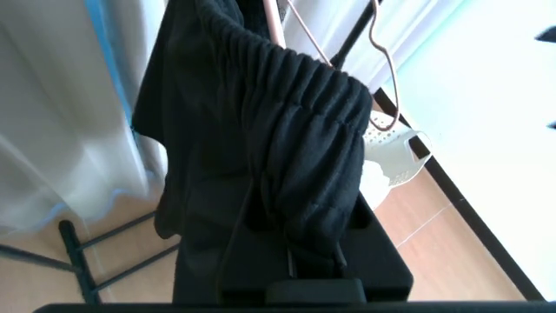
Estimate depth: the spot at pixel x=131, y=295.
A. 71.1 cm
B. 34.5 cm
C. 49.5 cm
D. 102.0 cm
D. 102.0 cm
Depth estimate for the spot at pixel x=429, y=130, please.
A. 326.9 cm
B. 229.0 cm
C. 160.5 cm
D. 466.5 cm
C. 160.5 cm
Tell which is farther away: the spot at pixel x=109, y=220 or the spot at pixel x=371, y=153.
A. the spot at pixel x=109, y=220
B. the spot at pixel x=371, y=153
B. the spot at pixel x=371, y=153
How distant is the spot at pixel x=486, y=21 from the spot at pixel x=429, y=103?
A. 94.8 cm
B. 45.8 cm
B. 45.8 cm
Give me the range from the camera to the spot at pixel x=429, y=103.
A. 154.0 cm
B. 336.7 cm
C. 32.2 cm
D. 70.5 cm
A. 154.0 cm
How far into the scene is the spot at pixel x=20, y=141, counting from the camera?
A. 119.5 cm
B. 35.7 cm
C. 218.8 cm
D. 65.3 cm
D. 65.3 cm
